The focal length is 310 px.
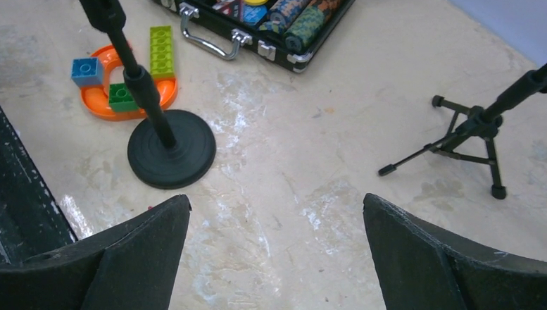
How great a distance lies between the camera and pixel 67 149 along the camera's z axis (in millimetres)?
392

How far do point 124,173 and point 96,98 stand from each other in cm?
11.4

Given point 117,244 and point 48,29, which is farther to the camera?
point 48,29

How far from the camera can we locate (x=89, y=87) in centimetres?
41.4

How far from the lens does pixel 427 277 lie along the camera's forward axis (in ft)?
0.271

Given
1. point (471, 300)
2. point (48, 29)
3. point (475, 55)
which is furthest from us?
point (475, 55)

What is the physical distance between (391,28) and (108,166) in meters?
0.490

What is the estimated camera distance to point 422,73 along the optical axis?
1.583ft

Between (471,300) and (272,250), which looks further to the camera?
(272,250)

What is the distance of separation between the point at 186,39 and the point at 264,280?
373 mm

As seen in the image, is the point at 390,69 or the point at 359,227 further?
the point at 390,69

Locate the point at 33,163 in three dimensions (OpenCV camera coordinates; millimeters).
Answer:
(-298, 11, 380)

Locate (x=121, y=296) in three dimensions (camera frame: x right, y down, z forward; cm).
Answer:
(-4.2, 4.0, 8.4)

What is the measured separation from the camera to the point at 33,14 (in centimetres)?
48.8

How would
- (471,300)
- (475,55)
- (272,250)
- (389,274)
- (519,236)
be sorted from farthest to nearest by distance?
1. (475,55)
2. (519,236)
3. (272,250)
4. (389,274)
5. (471,300)

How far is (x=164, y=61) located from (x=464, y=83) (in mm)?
458

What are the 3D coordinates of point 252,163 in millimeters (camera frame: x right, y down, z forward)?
(-27, 11, 398)

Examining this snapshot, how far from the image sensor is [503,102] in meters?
0.297

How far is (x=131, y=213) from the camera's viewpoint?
36.1cm

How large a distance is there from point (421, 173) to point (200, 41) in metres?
0.373

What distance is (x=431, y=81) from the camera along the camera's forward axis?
0.477 m

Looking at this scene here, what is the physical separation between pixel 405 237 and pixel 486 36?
59.2cm

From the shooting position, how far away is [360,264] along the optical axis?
1.148ft
